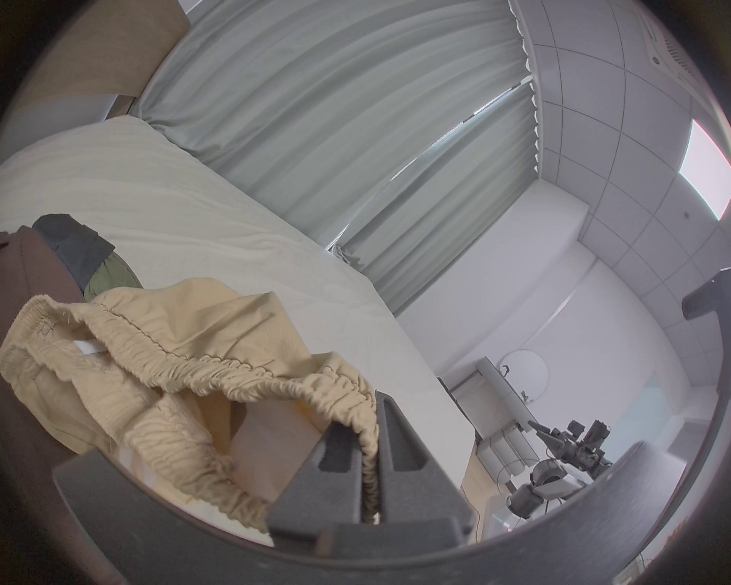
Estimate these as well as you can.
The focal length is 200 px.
1. Depth check: which is nearer the camera, the point at (521, 278) or the point at (353, 180)?
point at (353, 180)
2. How far is the point at (292, 195) from where the picture was taken (m)?
1.0
3. Measure the point at (292, 195) to the point at (450, 259), straight line. In m, please.
1.8
4. depth from camera for the point at (450, 259)
In m, please.
2.1
5. Please compute the straight-line distance between the point at (493, 203) and the point at (296, 205). In m, please.
2.0
6. What's the camera depth reading for the point at (493, 203) (m)?
1.8
7. Please report the distance between the lens and the point at (296, 205). In m, please.
1.1
